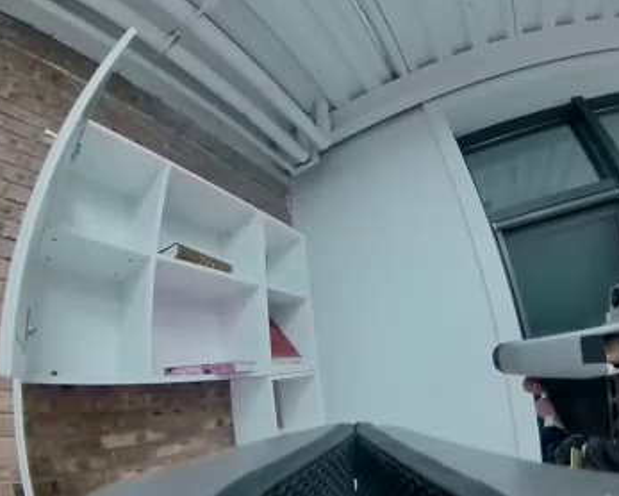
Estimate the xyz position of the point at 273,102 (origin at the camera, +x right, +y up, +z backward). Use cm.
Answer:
(-18.7, 72.7, -131.2)

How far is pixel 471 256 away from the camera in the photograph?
1099 millimetres

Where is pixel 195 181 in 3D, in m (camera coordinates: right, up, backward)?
(-0.384, 0.230, -0.898)

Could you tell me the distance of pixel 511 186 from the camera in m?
1.391

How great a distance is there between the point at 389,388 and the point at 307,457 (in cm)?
123.0

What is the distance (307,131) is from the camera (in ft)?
4.847

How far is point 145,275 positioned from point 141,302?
2.74 inches

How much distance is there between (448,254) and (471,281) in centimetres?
17.0

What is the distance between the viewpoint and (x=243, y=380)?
35.79 inches

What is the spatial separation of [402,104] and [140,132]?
1.409 metres

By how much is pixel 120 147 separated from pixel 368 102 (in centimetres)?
146.3

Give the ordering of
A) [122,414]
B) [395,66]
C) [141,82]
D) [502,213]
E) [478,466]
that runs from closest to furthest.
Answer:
1. [478,466]
2. [122,414]
3. [141,82]
4. [502,213]
5. [395,66]

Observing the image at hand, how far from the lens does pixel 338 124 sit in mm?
1745

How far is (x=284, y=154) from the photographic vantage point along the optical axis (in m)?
1.693

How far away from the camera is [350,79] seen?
64.07 inches

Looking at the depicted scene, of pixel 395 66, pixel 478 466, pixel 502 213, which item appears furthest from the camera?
pixel 395 66

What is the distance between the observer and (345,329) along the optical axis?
133.4 cm

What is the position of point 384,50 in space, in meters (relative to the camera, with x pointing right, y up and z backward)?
(0.410, 1.209, -1.453)

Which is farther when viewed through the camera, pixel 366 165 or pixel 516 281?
pixel 366 165

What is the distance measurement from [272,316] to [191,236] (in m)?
0.507

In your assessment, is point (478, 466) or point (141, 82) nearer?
point (478, 466)

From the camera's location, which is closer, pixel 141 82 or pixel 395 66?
pixel 141 82

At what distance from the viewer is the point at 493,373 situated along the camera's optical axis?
871 millimetres
